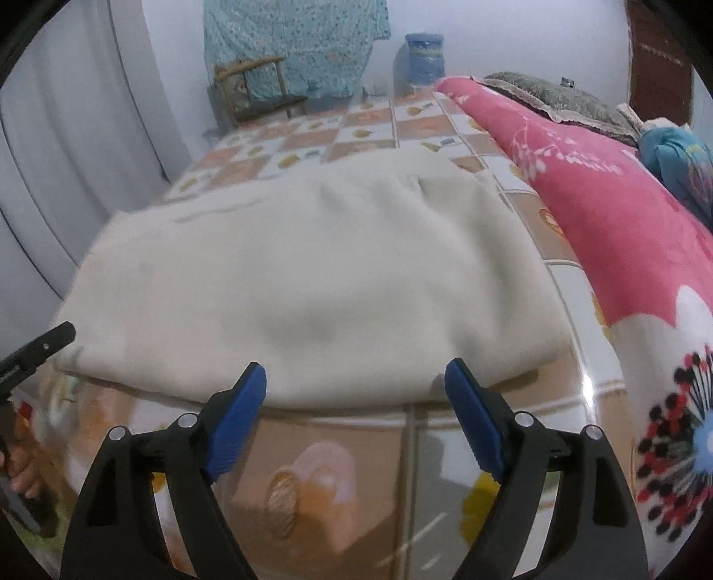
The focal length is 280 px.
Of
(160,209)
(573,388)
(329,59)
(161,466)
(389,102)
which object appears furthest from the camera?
(329,59)

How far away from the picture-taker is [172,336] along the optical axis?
15.3 cm

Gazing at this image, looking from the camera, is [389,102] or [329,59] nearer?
[389,102]

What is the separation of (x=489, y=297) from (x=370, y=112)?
515 mm

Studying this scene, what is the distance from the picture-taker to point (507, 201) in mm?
210

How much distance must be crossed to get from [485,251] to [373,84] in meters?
2.029

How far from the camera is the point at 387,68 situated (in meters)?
1.437

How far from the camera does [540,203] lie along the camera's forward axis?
207mm

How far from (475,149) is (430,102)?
25.2 cm

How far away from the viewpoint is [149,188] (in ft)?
4.267

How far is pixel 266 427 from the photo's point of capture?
137 mm

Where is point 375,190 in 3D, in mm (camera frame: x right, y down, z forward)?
(16, -76, 192)

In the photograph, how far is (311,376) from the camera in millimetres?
132

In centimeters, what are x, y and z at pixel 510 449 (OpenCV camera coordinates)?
(4.6, 4.6, 6.2)

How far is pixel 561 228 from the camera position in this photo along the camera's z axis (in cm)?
19.3

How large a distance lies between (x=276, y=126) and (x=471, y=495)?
2.275 feet

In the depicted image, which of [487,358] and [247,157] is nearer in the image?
[487,358]
